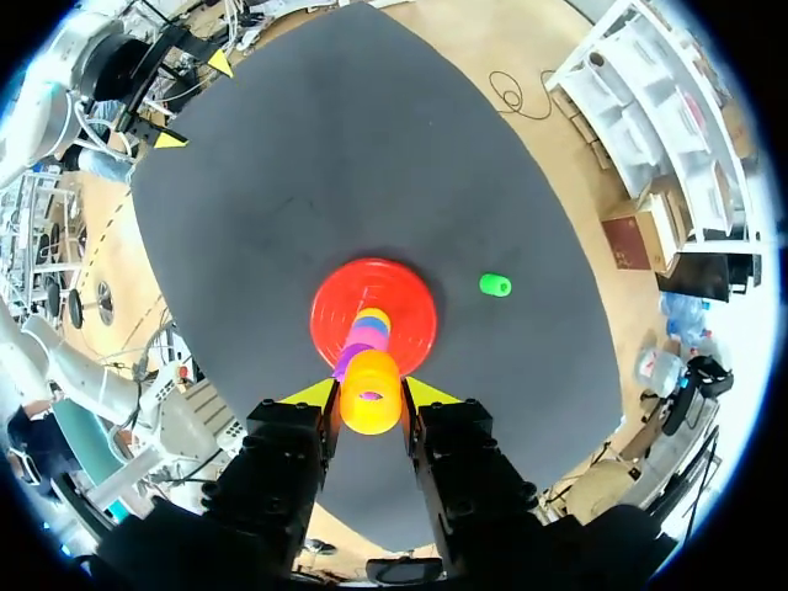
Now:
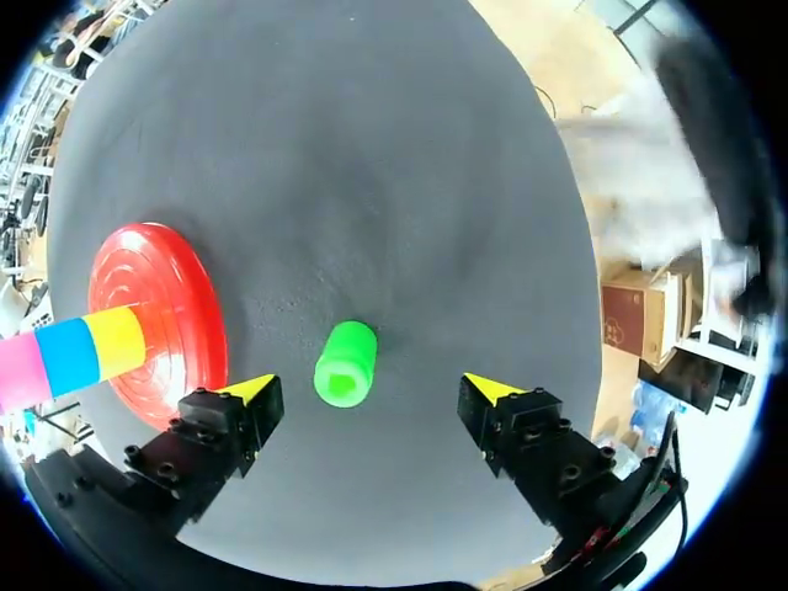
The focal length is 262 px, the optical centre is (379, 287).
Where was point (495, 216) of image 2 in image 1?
[528, 219]
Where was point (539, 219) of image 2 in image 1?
[545, 215]
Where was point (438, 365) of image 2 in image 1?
[526, 283]
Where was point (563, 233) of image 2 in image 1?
[555, 216]
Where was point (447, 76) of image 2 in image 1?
[494, 159]
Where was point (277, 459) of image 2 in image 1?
[469, 363]
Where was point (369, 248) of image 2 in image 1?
[491, 245]
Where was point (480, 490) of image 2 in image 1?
[562, 349]
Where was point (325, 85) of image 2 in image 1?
[446, 175]
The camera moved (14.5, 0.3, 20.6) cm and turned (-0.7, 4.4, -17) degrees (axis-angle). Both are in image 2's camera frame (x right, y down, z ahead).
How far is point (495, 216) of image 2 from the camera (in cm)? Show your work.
Match in image 1: (528, 219)
Lens distortion: too large to triangulate
Depth ≈ 13.8 cm
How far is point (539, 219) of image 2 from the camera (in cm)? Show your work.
Match in image 1: (545, 215)
Lens distortion: too large to triangulate
Depth ≈ 13.7 cm
